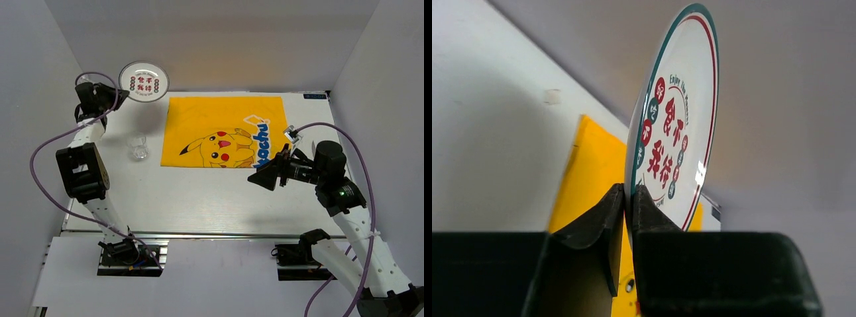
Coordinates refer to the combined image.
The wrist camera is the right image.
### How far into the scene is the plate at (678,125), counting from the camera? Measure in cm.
21.7 cm

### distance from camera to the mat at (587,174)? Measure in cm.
40.8 cm

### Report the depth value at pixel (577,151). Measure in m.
0.394 m

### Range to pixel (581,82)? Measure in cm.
41.8 cm

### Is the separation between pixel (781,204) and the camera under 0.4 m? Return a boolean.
False

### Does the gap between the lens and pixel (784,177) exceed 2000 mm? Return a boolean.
False

